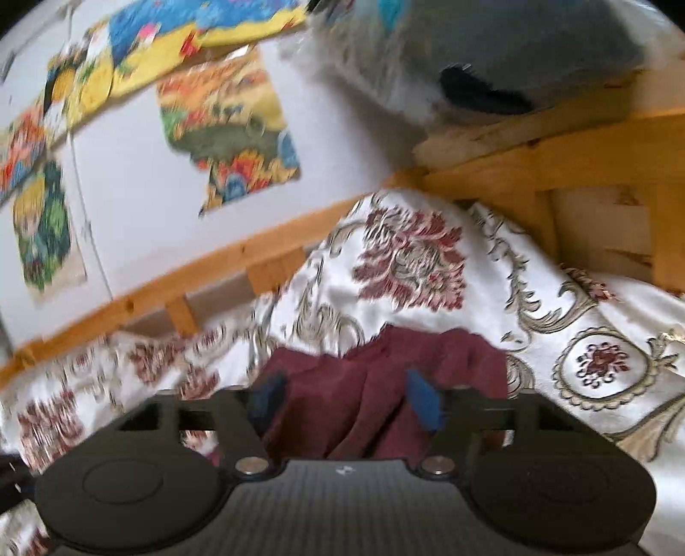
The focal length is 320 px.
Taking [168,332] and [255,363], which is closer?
[255,363]

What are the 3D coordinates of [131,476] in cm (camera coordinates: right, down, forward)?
(-4.4, 3.6, 4.5)

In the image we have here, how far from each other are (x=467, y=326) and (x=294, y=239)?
1.268 ft

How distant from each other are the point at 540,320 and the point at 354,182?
20.22 inches

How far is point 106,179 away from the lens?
0.56m

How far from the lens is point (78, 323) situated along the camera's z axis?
1.779 feet

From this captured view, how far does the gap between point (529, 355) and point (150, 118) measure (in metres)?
0.82

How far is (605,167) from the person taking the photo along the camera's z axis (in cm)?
18.6

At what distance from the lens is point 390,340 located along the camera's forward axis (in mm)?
258

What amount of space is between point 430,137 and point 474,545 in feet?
1.97

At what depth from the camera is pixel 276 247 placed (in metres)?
0.58

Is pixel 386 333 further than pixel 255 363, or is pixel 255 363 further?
pixel 255 363

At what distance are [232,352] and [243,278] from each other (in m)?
0.22

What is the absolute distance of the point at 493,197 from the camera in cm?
37.0

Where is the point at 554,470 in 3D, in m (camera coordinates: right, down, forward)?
(0.043, 0.036, 0.048)

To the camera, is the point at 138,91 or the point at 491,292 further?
the point at 138,91

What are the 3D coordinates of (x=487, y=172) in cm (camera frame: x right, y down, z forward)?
(18.2, -16.0, 35.9)

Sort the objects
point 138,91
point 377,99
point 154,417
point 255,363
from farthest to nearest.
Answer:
point 138,91 → point 377,99 → point 255,363 → point 154,417

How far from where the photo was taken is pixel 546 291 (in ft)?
0.81

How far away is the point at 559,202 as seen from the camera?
0.28 m

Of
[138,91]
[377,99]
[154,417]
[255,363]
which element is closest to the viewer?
[154,417]

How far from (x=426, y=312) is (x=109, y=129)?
812 mm

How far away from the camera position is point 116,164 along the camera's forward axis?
0.55 m
